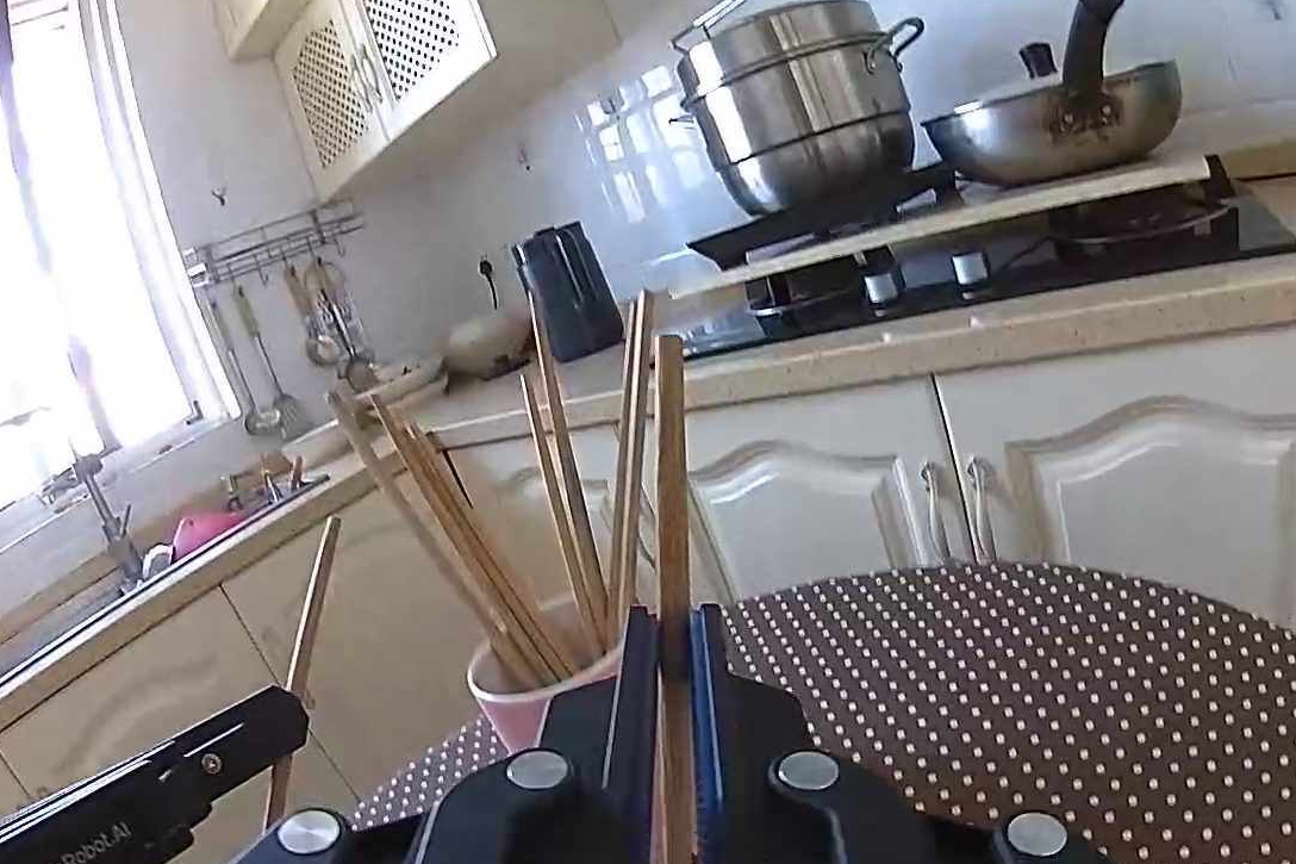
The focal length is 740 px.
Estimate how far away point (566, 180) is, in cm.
155.0
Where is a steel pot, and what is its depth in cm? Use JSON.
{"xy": [797, 103], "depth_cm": 79.8}
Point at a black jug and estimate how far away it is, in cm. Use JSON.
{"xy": [559, 269], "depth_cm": 122.5}
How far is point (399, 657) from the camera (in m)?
1.074
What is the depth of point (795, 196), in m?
0.857
